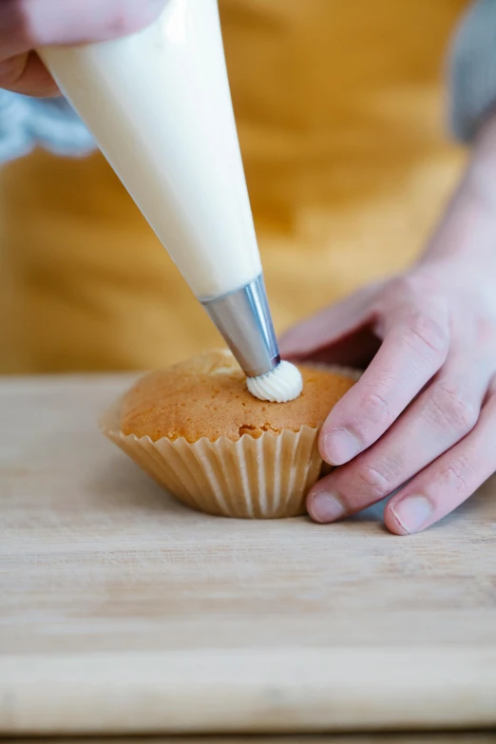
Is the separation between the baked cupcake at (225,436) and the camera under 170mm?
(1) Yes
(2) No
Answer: (2)
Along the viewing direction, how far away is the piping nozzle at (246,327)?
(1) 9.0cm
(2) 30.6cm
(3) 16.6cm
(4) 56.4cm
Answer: (2)
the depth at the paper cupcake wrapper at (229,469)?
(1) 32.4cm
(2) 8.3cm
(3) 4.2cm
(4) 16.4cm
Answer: (1)
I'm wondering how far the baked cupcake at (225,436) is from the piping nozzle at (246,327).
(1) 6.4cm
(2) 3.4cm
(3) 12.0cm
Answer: (2)
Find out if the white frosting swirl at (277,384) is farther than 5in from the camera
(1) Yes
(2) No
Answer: (1)
